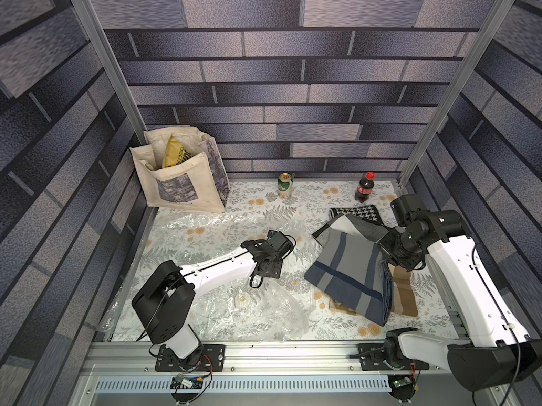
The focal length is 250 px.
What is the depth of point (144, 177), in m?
1.012
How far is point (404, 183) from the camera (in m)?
1.268
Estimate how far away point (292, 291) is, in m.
0.887
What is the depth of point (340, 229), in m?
0.995
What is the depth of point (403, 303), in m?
0.836
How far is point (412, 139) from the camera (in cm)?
109.9
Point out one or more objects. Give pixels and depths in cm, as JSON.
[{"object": "clear plastic vacuum bag", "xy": [276, 305], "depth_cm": 85.6}, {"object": "black white houndstooth scarf", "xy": [370, 212], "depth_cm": 105.9}, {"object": "green beverage can", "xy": [285, 179], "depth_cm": 108.8}, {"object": "cream canvas tote bag", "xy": [199, 183], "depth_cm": 100.8}, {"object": "cola bottle red cap", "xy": [363, 191], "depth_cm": 109.2}, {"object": "yellow snack packet", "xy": [174, 154], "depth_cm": 99.7}]
